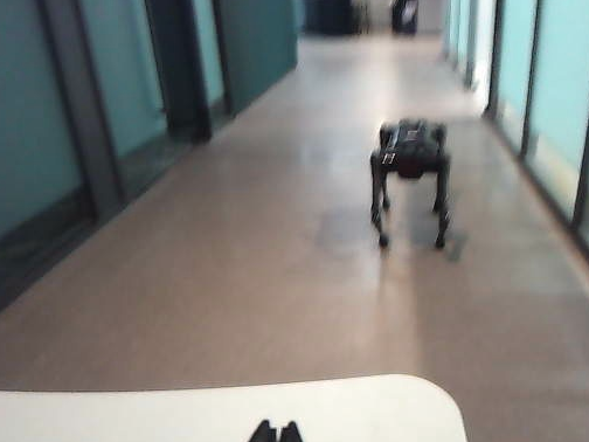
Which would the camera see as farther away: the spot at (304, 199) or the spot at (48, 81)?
spot at (304, 199)
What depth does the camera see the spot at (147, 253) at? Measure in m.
2.29
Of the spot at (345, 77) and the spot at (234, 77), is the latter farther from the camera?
nope
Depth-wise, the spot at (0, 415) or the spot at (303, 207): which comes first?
spot at (0, 415)
